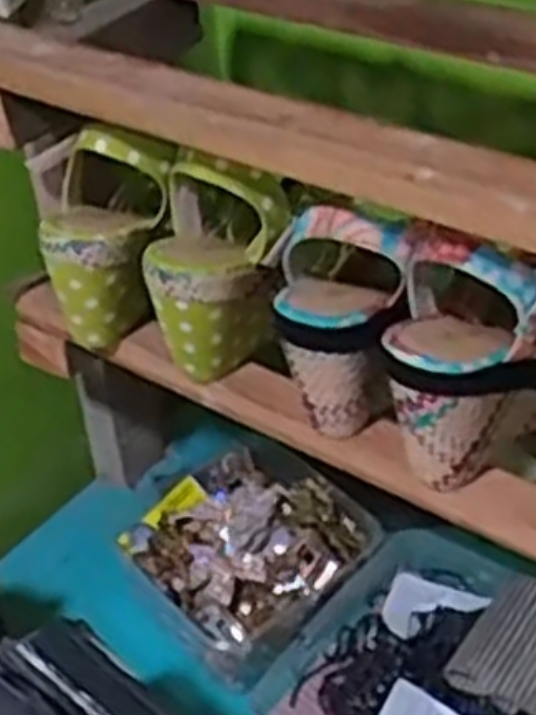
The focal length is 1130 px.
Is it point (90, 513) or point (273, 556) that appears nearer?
point (273, 556)

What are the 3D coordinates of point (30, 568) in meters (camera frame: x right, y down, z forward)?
(-0.193, 0.170, 0.947)

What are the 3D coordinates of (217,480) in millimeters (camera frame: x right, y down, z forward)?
(-40, 97, 920)

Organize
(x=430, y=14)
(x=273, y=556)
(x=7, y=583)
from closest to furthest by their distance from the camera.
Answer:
1. (x=430, y=14)
2. (x=273, y=556)
3. (x=7, y=583)

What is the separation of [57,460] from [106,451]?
0.045 metres

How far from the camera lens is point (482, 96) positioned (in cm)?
85.7

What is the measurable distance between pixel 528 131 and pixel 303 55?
0.678 ft

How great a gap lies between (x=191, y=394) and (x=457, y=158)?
10.94 inches

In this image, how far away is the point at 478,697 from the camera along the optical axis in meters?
0.720

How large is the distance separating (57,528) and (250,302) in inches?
14.48

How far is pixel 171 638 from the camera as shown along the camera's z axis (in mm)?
899

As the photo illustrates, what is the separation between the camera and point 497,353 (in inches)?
22.76

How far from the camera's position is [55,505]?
101.2cm

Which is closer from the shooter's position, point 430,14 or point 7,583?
point 430,14

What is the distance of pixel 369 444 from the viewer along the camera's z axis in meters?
0.658

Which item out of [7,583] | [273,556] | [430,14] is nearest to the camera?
[430,14]

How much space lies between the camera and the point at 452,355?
574mm

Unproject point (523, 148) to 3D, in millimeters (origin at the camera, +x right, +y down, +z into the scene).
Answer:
(207, -169, 901)

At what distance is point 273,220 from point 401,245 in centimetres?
9.2

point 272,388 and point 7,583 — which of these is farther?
point 7,583

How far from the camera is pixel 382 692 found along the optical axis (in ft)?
2.413

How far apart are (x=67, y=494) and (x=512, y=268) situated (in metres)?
0.565

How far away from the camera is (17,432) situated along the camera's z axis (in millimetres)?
963
